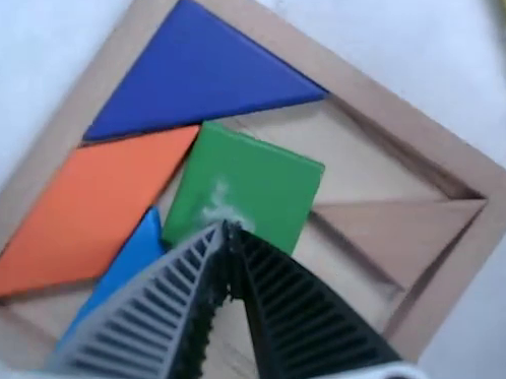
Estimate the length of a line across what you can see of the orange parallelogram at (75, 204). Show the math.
Real size ≈ 2.5 cm
Edge pixels: (48, 184), (125, 240)
Size in pixels = √((125 − 48)² + (240 − 184)²) = 95 px
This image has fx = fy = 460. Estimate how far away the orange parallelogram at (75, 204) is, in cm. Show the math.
Distance = focal length × real size / size in pixels = 460 × 2.5 / 95 = 12.1 cm
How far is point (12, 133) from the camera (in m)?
0.122
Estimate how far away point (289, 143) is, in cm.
12.5
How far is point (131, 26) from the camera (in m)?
0.123
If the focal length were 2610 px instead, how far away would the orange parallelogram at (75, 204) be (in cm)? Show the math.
Distance = focal length × real size / size in pixels = 2610 × 2.5 / 95 = 68.7 cm
